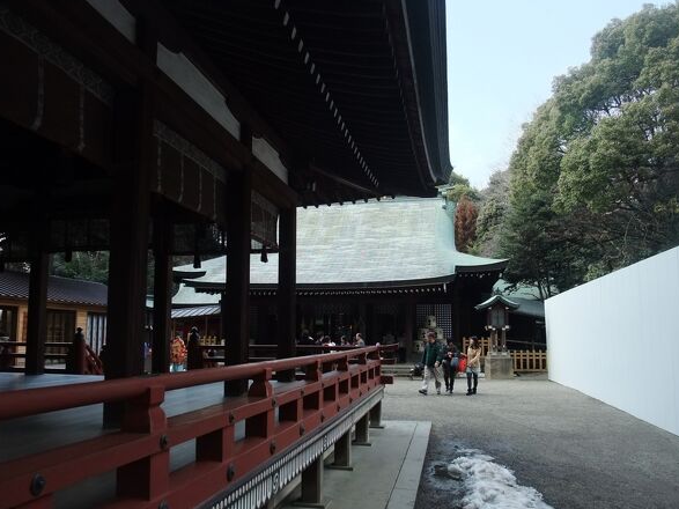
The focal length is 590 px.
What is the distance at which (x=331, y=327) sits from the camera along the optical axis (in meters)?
23.4

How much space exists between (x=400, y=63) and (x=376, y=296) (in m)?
18.5

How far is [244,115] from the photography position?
5321 millimetres

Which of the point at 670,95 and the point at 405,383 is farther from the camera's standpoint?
the point at 670,95

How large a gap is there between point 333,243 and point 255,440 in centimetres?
2273

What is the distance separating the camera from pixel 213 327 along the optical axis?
2987 cm

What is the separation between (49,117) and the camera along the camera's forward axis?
297 centimetres

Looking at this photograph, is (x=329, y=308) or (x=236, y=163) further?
(x=329, y=308)

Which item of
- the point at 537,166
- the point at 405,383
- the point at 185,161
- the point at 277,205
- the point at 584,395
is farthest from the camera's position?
the point at 537,166

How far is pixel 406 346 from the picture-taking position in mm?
21877

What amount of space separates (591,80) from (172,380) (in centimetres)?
2917

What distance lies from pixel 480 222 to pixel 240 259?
3501 cm

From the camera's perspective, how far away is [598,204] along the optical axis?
23251mm

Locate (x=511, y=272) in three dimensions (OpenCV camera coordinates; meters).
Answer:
(8.07, 0.84, 27.66)

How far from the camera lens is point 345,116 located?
219 inches

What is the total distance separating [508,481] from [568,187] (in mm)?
19613

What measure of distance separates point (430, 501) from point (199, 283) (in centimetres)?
1754

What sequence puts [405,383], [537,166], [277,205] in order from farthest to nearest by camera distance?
[537,166], [405,383], [277,205]

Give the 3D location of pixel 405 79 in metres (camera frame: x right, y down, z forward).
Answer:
(0.51, -1.37, 4.58)

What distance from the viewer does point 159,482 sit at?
225cm

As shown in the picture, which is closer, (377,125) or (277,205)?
(377,125)

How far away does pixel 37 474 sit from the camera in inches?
64.1

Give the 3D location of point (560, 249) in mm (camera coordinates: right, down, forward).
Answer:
(10139, -241, 27128)
